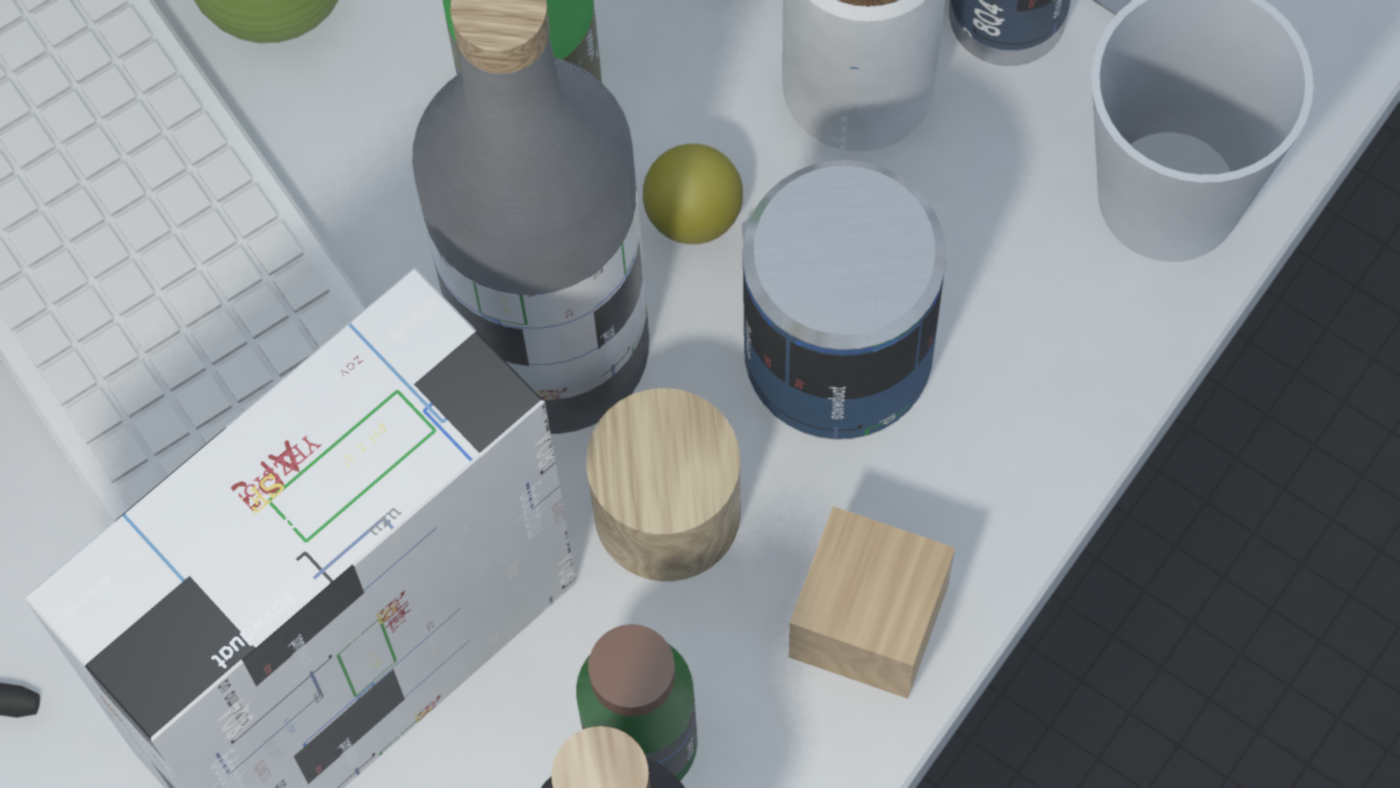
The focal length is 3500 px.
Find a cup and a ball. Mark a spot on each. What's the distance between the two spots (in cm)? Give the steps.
Cup: pixel (1193, 118), depth ≈ 138.6 cm
Ball: pixel (692, 193), depth ≈ 135.6 cm
Gap in the image plane ≈ 20.1 cm
Depth gap = 138.6 - 135.6 = 3.0 cm
Total distance = sqrt(gap in the image plane^2 + depth gap^2) = sqrt(20.1^2 + 3.0^2) = 20.3 cm
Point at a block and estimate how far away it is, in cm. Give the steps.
Position in the image: (870, 602)
Edge pixels: (806, 579), (934, 624)
Size in pixels = sqrt((934 - 806)^2 + (624 - 579)^2) = 136 px
Actual size ≈ 5.0 cm
Distance = focal length * actual size / size in pixels = 3500 * 5.0 / 136 = 128.7 cm
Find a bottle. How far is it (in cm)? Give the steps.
Position in the image: (536, 212)
Edge pixels: (425, 224), (637, 204)
Size in pixels = sqrt((637 - 425)^2 + (224 - 204)^2) = 213 px
Actual size ≈ 7.4 cm
Distance = focal length * actual size / size in pixels = 3500 * 7.4 / 213 = 121.6 cm
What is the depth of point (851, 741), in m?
1.322
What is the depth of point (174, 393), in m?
1.358
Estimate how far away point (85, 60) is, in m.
1.403
